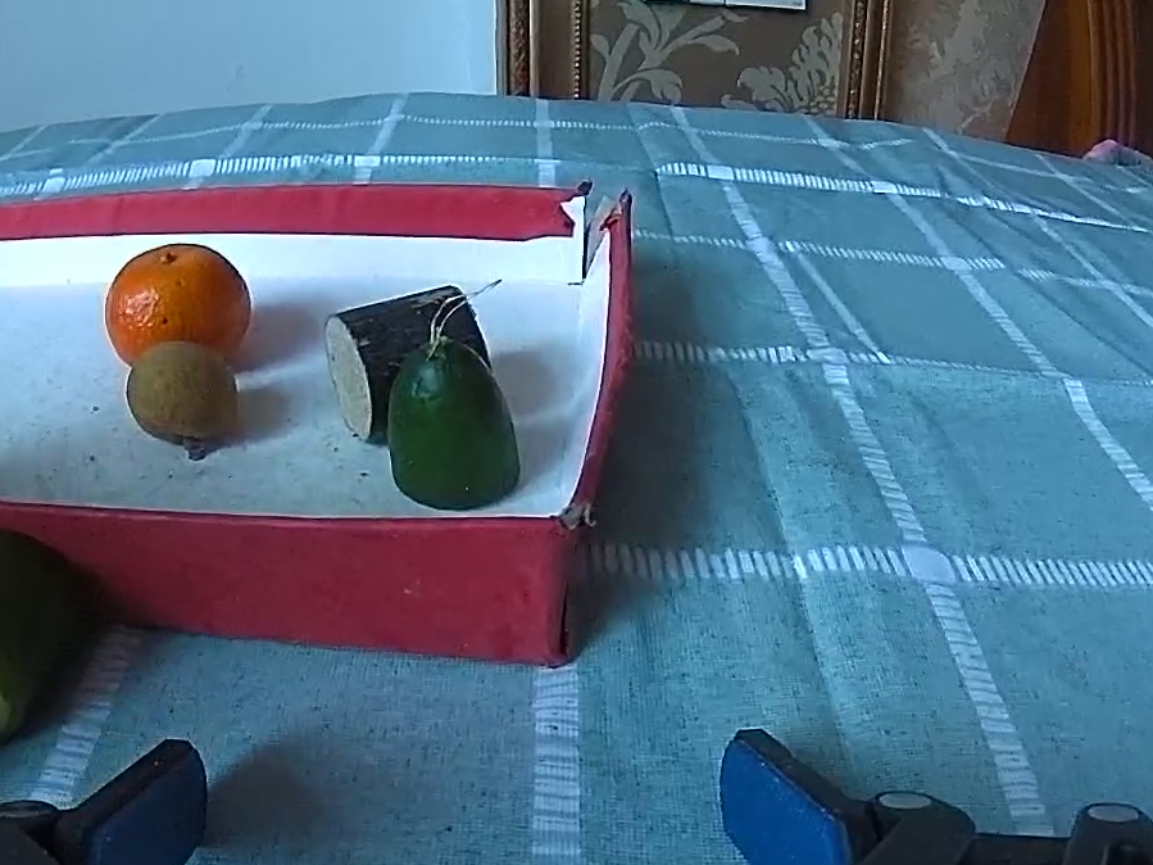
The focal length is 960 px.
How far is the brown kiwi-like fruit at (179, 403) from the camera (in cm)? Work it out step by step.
True span ~ 2.6 cm
Opposite edges: (161, 437), (211, 349)
Span in pixels = sqrt((211 - 161)**2 + (437 - 349)**2) = 101 px
Depth = focal length * true span / span in pixels = 960 * 2.6 / 101 = 24.7 cm
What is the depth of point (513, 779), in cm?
16.0
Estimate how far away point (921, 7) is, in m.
0.847
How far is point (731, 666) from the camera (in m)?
0.181
